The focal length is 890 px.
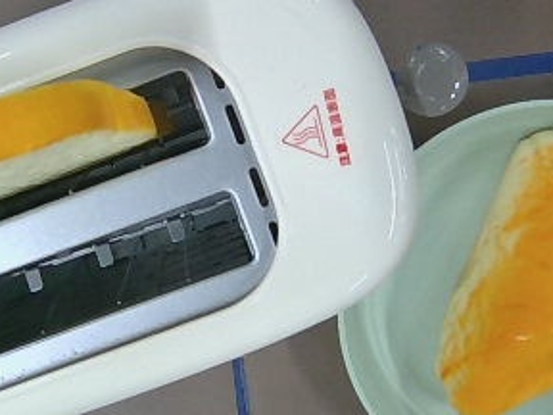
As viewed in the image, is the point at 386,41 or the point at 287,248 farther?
the point at 386,41

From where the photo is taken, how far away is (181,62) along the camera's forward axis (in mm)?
282

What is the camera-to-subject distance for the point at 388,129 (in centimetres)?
28.9

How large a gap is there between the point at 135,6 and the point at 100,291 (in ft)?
0.349

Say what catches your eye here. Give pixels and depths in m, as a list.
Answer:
- silver knob (432, 73): 0.307 m

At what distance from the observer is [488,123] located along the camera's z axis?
432 millimetres

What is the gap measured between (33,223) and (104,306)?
3.9 centimetres

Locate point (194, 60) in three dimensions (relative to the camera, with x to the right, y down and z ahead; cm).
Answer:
(-2.6, -4.7, 28.2)

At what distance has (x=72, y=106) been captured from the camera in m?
0.219

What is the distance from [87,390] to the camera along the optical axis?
0.295 metres

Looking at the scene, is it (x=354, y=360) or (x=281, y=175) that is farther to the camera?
(x=354, y=360)

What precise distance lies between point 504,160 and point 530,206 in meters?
0.039

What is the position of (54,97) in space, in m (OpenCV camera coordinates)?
(-0.054, -0.027, 0.216)

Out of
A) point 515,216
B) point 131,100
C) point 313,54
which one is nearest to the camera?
point 131,100

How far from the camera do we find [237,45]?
0.913 ft

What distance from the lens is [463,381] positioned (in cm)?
43.7

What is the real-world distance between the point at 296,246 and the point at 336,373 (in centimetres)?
19.4

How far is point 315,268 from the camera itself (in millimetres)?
293
